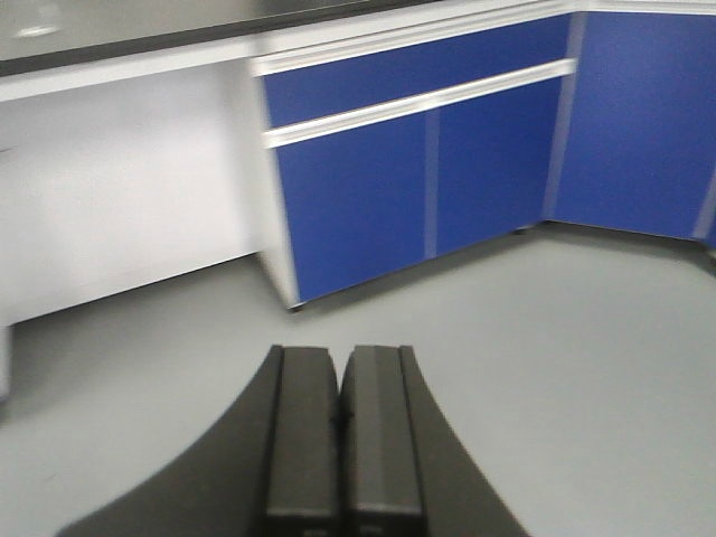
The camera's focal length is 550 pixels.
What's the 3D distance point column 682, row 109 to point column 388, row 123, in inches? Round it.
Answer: 26 in
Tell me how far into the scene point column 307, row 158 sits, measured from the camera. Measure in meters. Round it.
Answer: 1.17 m
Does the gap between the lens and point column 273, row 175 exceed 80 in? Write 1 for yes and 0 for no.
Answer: 0
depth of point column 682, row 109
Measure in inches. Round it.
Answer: 49 in
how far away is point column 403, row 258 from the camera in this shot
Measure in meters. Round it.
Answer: 1.45 m
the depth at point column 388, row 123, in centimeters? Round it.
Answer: 120 cm
